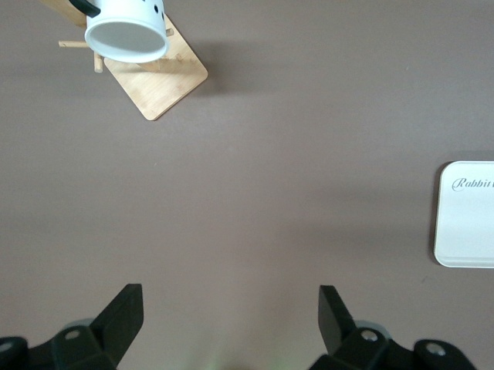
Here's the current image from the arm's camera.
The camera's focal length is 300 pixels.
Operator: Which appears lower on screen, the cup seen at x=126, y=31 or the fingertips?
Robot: The fingertips are lower in the 2D image.
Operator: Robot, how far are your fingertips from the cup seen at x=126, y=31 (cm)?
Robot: Around 32.0 centimeters to the cup seen at x=126, y=31.
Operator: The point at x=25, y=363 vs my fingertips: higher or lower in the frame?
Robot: In the frame, the point at x=25, y=363 appears lower than the fingertips.
